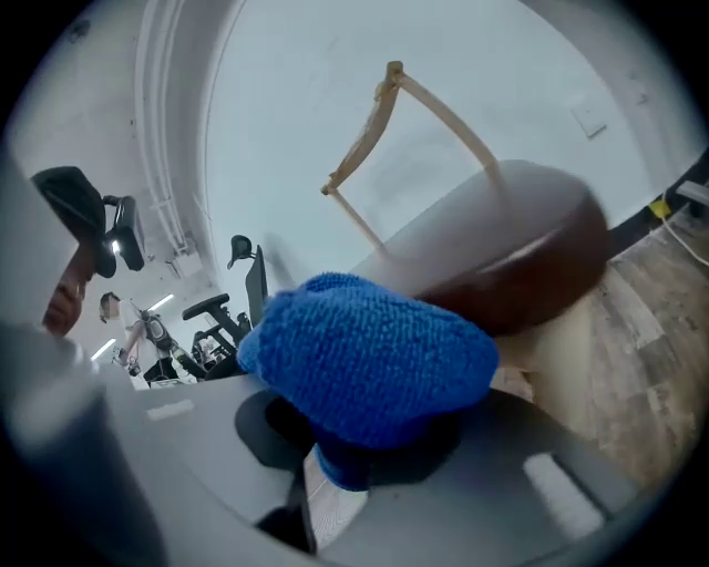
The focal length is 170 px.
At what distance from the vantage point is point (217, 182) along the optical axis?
3.902 ft

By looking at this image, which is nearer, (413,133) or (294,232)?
(413,133)

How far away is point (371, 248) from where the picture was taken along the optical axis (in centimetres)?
68.1

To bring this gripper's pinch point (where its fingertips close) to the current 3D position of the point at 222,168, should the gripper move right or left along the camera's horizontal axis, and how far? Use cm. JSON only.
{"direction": "left", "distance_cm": 111.0}

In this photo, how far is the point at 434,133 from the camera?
1.146 ft

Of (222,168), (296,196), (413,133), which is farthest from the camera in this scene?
(222,168)

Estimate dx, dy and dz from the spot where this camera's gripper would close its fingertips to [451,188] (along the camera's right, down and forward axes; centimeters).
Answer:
(28.6, -31.5, 30.2)

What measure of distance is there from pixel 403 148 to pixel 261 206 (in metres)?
0.94

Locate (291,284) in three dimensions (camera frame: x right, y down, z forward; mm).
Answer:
(-481, 34, 1244)

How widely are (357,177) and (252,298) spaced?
1.11 metres

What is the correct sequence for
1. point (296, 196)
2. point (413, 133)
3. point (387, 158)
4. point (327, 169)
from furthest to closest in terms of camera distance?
point (296, 196) > point (327, 169) > point (387, 158) > point (413, 133)

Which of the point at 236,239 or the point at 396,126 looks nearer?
the point at 396,126

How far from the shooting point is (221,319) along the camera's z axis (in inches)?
25.43

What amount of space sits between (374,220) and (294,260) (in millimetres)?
665

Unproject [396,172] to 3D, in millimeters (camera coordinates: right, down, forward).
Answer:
(132, -341, 471)

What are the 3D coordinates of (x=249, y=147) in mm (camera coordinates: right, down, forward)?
(-626, -791, 752)

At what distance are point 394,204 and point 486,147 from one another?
0.35 meters

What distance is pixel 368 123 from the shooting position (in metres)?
0.33

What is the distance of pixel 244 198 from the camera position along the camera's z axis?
1.05 m

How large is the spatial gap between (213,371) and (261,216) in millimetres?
965

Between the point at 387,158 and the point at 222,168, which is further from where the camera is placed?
the point at 222,168

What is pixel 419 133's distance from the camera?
37.0 centimetres

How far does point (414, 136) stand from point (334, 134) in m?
0.30

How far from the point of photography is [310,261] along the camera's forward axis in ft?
3.17

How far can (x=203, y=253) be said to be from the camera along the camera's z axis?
2995 millimetres

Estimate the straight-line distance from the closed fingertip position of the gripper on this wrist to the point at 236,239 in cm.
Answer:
128.3
